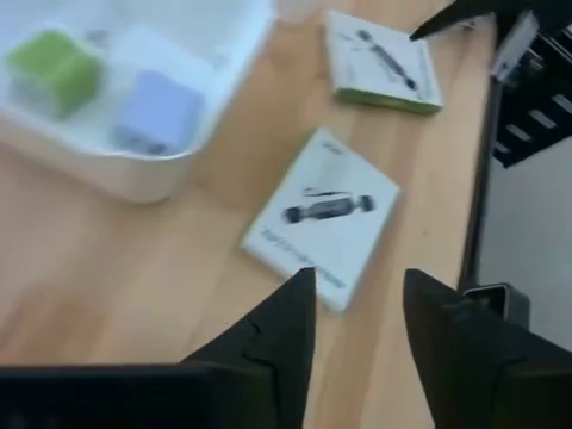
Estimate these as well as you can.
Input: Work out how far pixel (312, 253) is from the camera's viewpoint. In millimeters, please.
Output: 264 millimeters
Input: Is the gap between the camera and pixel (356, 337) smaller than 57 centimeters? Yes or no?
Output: Yes
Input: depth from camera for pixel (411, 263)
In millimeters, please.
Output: 309 millimeters
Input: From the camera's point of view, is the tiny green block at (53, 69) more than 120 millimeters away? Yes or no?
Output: Yes
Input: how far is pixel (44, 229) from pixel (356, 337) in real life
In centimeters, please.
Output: 20.5 centimeters
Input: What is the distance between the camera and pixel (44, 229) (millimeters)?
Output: 227 millimeters
